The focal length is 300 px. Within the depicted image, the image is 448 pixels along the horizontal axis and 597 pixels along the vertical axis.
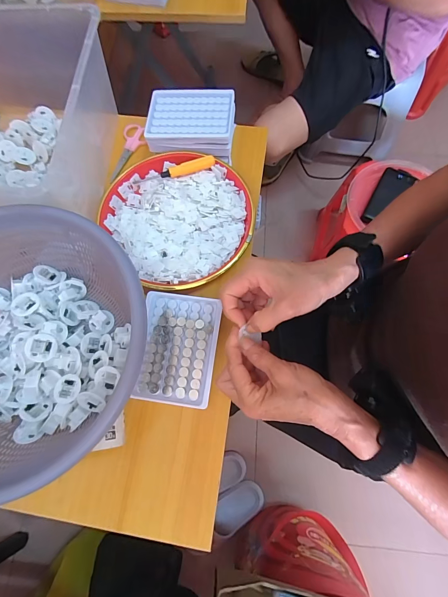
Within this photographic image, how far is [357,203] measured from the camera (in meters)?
0.695

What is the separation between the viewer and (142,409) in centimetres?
37.0

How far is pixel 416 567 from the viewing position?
2.597ft

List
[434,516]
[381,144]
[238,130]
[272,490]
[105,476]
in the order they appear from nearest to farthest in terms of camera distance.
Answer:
[434,516]
[105,476]
[238,130]
[272,490]
[381,144]

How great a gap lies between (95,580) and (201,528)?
0.350 metres

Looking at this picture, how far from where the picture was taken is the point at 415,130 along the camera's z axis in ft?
5.213

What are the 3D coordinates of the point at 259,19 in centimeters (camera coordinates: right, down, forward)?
(11.8, -92.2, 98.3)

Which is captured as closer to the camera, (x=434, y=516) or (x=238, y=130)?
(x=434, y=516)

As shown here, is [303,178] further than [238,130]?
Yes

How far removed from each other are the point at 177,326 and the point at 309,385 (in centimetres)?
17.3

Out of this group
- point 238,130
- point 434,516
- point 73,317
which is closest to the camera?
point 434,516

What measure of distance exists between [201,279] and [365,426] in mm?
245

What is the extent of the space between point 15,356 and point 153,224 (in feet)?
0.781

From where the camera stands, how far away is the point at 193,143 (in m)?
0.453

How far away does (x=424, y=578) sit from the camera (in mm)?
774

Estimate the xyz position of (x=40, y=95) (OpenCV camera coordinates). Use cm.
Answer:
(-33.3, -36.7, 53.9)

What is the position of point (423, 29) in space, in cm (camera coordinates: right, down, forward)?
(43.4, -58.6, 64.7)

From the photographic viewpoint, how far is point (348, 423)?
0.250m

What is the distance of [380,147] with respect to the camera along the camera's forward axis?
3.060ft

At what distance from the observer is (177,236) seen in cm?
42.2

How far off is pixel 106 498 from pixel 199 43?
1.285m

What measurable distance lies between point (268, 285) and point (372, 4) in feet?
2.435

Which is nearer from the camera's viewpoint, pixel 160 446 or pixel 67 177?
pixel 160 446
